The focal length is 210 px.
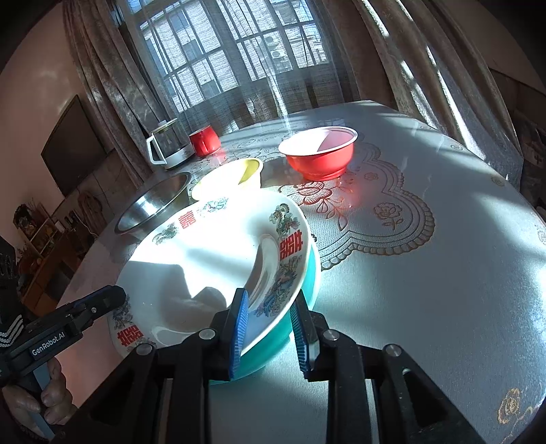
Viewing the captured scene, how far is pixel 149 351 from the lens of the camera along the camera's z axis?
63mm

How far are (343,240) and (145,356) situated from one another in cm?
18.3

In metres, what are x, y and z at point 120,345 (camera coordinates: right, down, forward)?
(-0.112, 0.081, 0.114)

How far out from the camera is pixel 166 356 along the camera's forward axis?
2.64 inches

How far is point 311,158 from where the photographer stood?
0.243 metres

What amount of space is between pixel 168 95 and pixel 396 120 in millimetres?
1122

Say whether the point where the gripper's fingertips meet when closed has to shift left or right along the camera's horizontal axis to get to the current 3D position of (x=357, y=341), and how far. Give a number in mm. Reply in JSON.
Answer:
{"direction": "right", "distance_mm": 60}

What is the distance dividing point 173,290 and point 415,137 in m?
0.476

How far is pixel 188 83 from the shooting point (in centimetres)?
91.6

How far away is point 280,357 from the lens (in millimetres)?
132

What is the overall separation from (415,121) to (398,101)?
446mm

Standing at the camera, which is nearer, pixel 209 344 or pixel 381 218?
pixel 209 344

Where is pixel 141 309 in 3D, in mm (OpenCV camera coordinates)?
(-118, 66, 161)

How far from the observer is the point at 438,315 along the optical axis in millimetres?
107

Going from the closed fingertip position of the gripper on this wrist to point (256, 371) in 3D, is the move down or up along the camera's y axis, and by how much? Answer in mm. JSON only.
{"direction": "down", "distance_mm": 59}

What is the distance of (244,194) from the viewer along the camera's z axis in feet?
0.704

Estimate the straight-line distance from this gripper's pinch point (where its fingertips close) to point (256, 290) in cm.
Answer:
2.9

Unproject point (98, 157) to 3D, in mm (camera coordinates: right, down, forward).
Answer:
(-1323, -632, 1133)

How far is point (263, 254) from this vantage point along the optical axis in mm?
178

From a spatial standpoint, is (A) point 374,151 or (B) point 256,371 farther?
(A) point 374,151

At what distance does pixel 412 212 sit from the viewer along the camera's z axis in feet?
0.604

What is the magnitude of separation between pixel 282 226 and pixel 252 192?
61mm

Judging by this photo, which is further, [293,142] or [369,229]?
[293,142]

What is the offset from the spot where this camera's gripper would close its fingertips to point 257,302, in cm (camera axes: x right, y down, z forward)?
(-0.9, 0.7, 1.0)

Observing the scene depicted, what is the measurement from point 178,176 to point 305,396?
39.9 centimetres

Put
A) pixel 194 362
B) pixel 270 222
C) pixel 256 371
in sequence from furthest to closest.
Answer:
pixel 270 222 → pixel 256 371 → pixel 194 362

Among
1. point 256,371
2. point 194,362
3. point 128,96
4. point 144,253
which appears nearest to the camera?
point 194,362
